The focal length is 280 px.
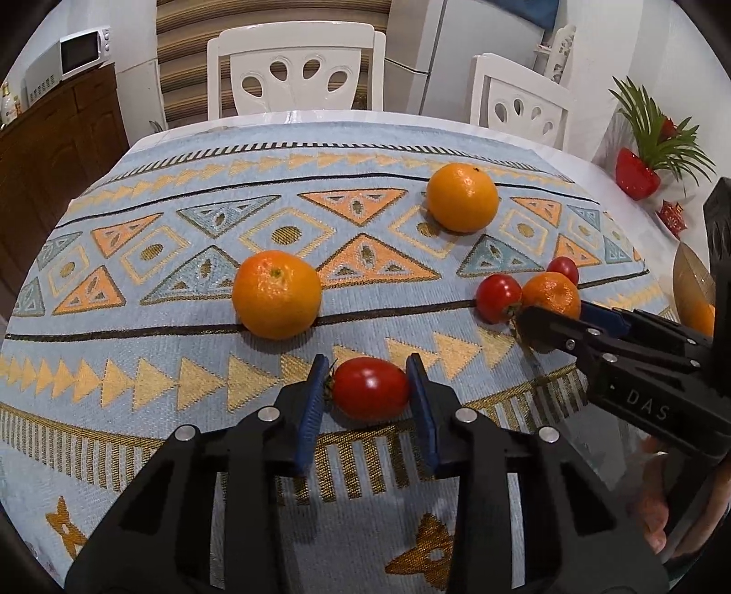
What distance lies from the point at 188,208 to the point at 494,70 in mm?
666

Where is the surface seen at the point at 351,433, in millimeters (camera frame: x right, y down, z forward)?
(-6, 62, 113)

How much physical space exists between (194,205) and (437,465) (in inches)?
8.99

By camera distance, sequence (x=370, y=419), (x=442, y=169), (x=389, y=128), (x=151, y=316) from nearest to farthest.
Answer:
(x=370, y=419) → (x=151, y=316) → (x=442, y=169) → (x=389, y=128)

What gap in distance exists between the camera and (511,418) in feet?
0.40

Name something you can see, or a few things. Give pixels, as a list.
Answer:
- red pot (637,171)

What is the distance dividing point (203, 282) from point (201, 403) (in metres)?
0.07

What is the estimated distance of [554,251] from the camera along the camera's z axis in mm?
212

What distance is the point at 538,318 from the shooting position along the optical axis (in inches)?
5.28

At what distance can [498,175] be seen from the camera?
10.68 inches

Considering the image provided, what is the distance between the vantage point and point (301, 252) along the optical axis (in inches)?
6.73

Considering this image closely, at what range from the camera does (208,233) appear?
171 mm

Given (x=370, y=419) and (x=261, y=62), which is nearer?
(x=370, y=419)

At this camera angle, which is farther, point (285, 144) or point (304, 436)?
point (285, 144)

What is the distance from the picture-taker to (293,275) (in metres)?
0.12

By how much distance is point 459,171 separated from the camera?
0.18 m

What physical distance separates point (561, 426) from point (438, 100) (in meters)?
1.15

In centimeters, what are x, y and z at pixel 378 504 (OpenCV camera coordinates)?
(0.5, 8.9, 9.5)
